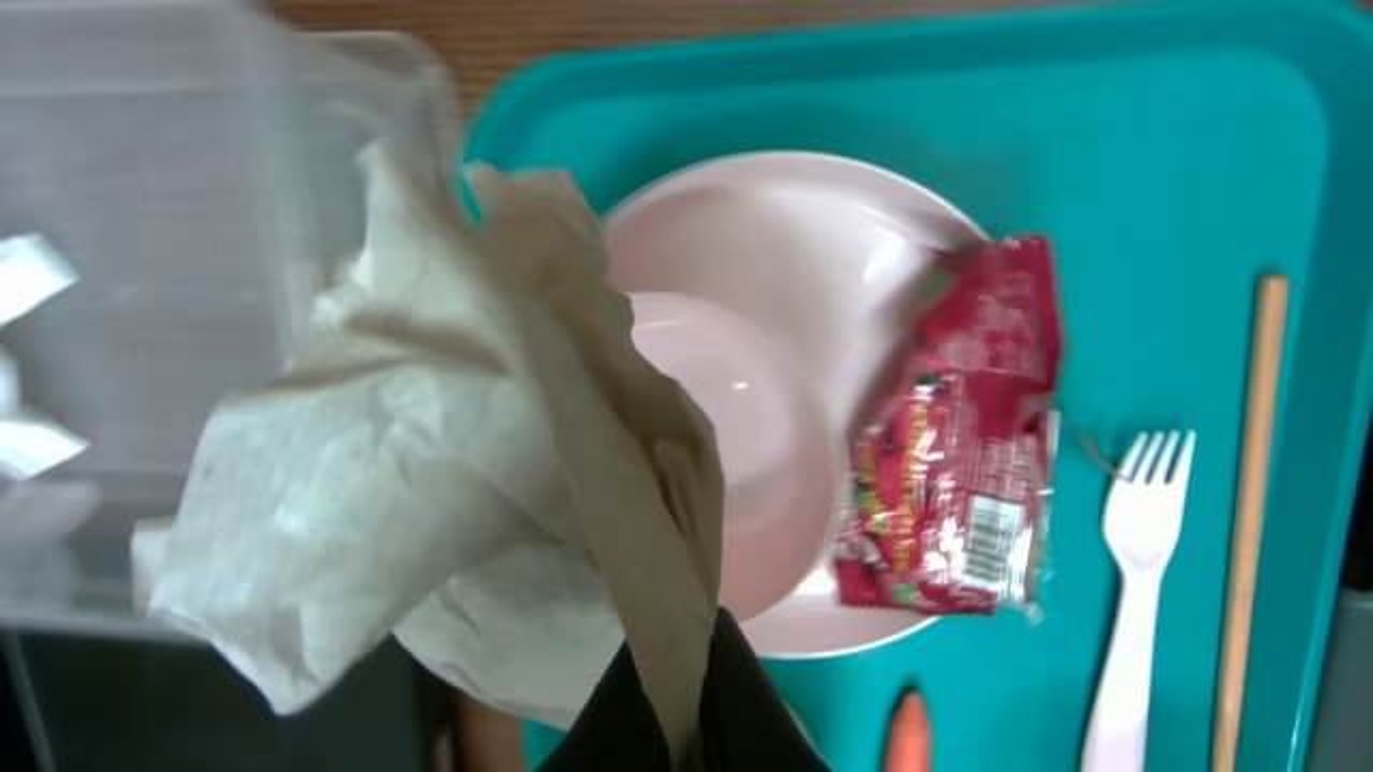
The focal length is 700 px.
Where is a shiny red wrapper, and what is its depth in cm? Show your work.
Location: (947, 517)
Edges: (934, 614), (967, 251)
Size in the image = sqrt((967 - 934)^2 + (614 - 251)^2) = 364 px
Physical size: about 12.6 cm
Depth = focal length * physical size / size in the image = 700 * 12.6 / 364 = 24.2 cm
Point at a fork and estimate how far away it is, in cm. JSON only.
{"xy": [1146, 496], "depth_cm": 24.7}
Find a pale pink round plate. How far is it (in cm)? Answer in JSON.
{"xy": [799, 236], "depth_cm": 24.0}
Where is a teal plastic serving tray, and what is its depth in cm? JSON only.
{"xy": [1150, 131], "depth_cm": 22.5}
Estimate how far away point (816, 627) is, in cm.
26.7
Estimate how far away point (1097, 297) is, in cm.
24.0
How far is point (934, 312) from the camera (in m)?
0.225
